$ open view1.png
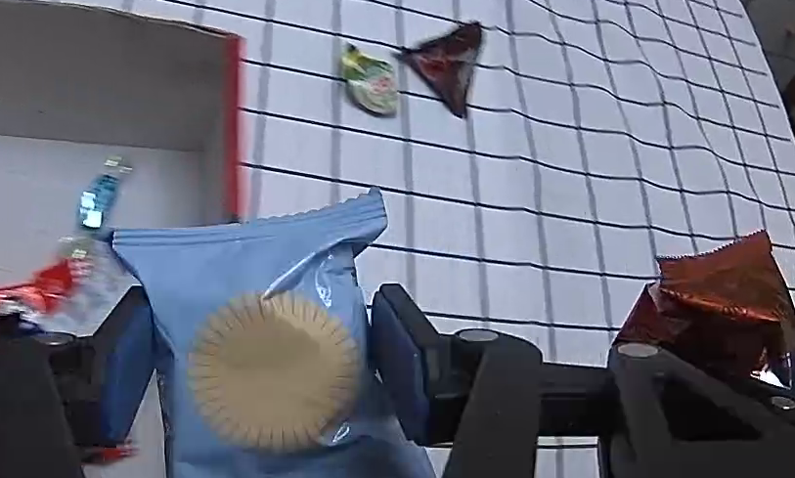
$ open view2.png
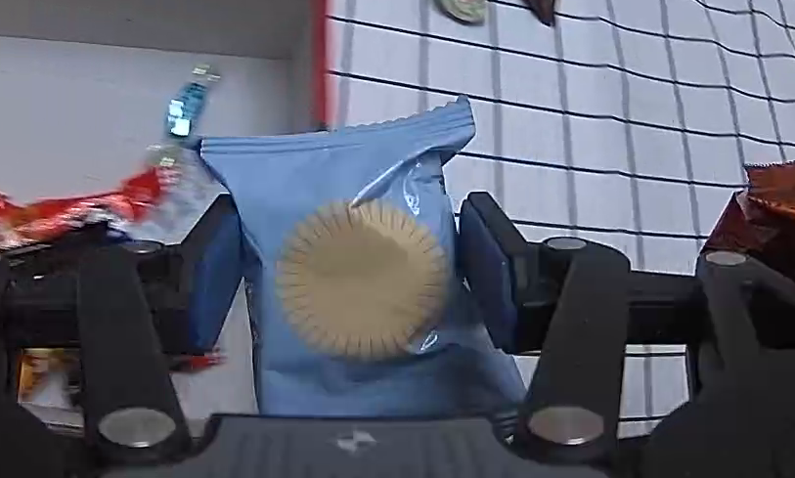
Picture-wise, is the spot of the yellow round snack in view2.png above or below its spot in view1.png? Above
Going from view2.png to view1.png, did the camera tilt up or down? Up
